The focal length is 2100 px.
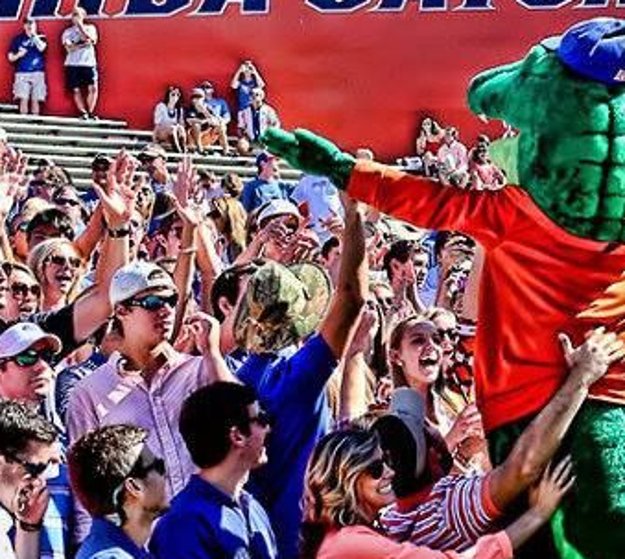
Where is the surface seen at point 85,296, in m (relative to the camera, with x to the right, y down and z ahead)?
(-0.73, 0.05, 6.70)

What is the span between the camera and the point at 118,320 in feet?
20.2

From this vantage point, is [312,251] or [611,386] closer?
[611,386]

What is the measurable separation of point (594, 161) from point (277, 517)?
4.61 ft

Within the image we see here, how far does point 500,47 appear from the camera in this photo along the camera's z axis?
22.6m

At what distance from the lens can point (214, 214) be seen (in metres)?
10.7

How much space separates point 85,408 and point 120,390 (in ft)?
0.39

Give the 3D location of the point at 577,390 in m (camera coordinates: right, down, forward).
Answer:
(0.64, 0.27, 5.10)

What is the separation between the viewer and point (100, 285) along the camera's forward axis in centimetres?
680

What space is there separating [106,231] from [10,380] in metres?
1.80

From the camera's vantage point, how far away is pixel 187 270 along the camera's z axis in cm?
778

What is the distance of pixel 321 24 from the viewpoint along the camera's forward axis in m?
22.4

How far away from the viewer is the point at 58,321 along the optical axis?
264 inches

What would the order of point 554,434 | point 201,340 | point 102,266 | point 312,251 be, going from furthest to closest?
point 312,251 > point 102,266 > point 201,340 > point 554,434

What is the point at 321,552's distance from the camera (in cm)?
521

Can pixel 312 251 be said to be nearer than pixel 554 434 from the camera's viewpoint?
No

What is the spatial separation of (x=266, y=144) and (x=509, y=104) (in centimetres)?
63

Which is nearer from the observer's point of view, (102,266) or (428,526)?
(428,526)

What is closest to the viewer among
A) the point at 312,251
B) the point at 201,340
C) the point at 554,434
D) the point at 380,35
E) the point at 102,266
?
the point at 554,434

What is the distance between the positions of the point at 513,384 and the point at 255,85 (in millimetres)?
16924

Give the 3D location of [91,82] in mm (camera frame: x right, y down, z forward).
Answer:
(-2274, -2028, 21523)

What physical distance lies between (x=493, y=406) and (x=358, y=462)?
385mm

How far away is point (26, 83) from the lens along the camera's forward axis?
21303 mm
